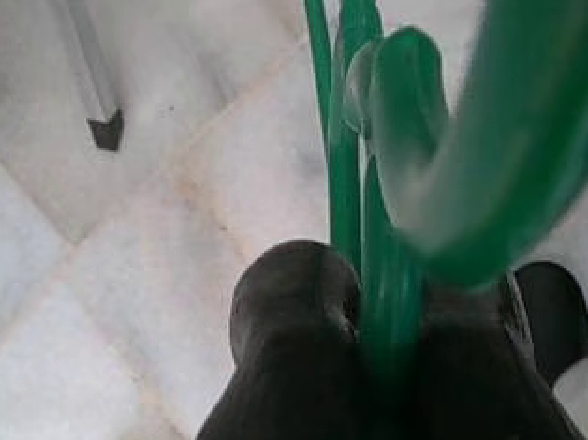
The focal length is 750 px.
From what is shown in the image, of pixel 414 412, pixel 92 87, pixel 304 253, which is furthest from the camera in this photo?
pixel 92 87

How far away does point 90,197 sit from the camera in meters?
0.657

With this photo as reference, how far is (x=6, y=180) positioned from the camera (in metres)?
0.672

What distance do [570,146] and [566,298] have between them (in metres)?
0.536

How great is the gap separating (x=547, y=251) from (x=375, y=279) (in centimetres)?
55.9

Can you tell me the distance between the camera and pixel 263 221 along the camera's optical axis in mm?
625

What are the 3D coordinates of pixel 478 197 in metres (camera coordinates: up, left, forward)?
(0.002, -0.020, 0.079)

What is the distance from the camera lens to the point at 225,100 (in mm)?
632

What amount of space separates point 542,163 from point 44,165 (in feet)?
2.096

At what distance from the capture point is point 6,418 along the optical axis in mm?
677

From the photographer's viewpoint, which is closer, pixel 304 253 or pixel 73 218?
pixel 304 253

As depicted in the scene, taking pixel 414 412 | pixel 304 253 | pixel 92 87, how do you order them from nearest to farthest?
pixel 414 412 → pixel 304 253 → pixel 92 87

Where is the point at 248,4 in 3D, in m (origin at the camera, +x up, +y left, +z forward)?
(0.177, 0.038, 0.631)

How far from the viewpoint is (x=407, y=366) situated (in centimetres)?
7.3

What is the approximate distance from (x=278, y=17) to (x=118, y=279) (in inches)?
10.23

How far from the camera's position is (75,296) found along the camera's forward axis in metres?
0.661

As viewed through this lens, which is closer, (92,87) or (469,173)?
(469,173)

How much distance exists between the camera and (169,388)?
64.4cm

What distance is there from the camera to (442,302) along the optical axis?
7.7cm

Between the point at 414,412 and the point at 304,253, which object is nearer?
the point at 414,412

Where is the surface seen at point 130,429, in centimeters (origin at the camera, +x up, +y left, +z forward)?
(-18.5, 14.4, 65.4)

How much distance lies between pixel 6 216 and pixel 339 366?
65.4cm

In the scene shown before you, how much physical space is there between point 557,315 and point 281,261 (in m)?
0.515
